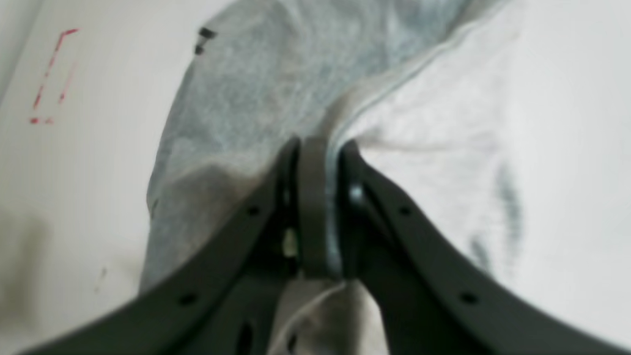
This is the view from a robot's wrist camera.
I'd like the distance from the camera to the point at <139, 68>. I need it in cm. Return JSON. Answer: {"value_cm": 41.4}
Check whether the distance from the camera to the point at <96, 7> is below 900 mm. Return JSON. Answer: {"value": true}
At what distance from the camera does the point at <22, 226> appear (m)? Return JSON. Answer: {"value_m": 0.429}
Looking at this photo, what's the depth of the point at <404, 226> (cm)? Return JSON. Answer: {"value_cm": 7.8}
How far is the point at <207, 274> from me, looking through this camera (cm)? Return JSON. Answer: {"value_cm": 6.5}
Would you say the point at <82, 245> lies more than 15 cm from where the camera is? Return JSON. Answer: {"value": true}
